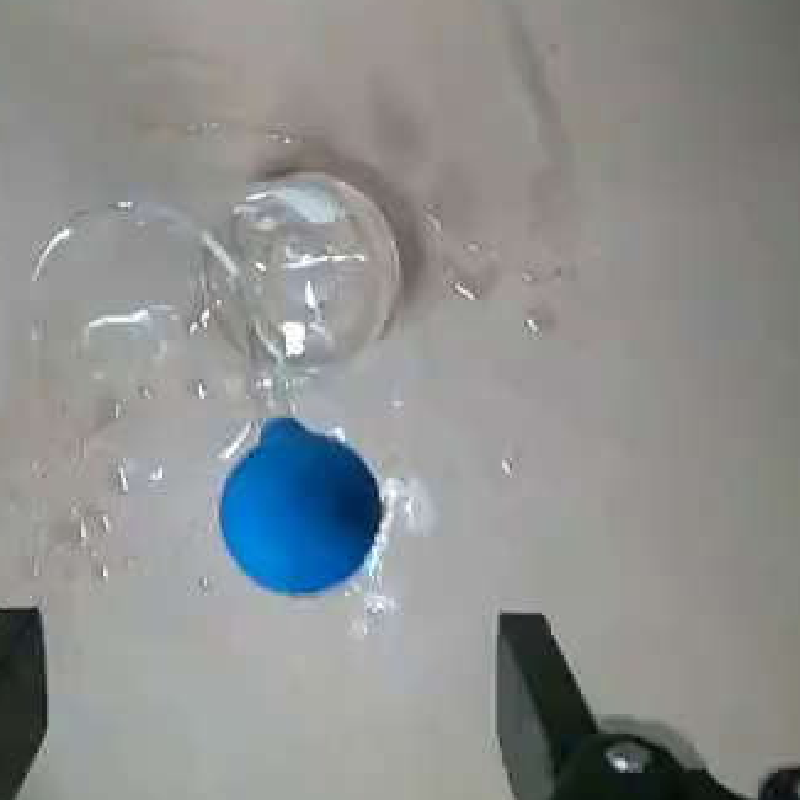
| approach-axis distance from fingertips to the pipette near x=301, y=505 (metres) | 0.033 |
